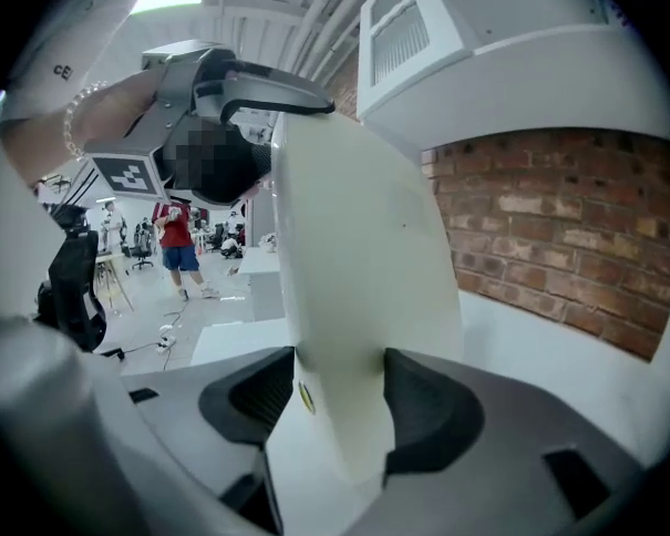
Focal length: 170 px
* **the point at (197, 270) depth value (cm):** 197
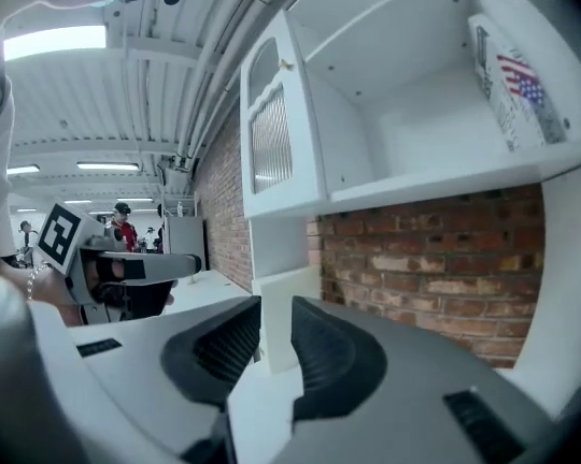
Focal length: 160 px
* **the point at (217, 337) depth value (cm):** 7
